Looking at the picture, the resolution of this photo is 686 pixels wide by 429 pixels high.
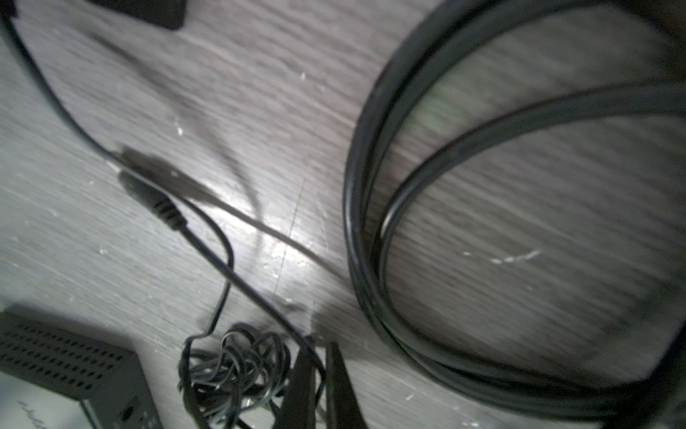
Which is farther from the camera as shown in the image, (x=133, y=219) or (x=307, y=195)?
(x=133, y=219)

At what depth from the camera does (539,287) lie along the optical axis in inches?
2.74

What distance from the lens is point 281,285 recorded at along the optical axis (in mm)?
91

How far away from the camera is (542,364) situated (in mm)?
79

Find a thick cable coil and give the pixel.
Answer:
(356, 222)

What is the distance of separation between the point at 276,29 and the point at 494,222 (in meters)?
0.074

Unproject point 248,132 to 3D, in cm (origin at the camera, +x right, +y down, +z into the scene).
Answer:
(-2.4, -2.3, 7.2)

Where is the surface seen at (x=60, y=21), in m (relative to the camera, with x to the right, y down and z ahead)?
(-0.080, -0.055, 0.072)

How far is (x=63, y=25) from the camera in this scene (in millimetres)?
72

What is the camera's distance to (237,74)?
6.6cm

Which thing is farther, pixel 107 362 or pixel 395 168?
pixel 107 362

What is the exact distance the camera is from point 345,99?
0.206 feet

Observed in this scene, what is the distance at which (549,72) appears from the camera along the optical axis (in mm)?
52

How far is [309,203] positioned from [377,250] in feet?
0.082

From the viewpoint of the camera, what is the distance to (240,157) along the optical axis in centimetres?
7.5

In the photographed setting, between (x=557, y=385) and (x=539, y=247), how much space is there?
46mm

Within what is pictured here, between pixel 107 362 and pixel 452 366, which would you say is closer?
pixel 452 366

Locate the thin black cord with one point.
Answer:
(259, 301)

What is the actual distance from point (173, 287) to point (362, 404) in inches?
3.80
